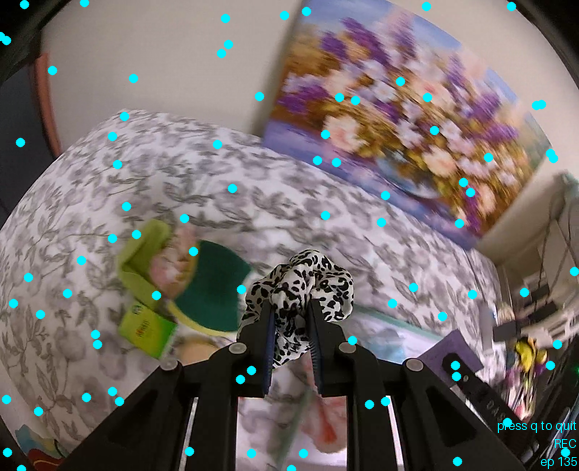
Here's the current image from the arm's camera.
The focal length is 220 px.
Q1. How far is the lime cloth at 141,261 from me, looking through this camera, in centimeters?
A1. 22.7 centimetres.

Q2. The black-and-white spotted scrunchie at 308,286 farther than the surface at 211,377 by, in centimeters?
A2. 6.7 centimetres.

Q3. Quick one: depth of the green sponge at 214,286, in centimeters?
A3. 21.8 centimetres.

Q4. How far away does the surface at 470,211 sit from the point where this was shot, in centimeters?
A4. 38.0 centimetres.

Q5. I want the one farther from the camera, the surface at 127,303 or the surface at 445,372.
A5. The surface at 127,303.

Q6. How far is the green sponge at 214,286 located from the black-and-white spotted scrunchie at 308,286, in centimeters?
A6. 12.7 centimetres.

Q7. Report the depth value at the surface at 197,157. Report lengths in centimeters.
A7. 37.8 centimetres.

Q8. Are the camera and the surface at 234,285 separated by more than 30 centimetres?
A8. No.

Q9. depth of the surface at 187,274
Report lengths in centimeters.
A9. 21.2 centimetres.

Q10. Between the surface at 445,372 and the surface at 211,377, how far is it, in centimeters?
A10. 20.4 centimetres.

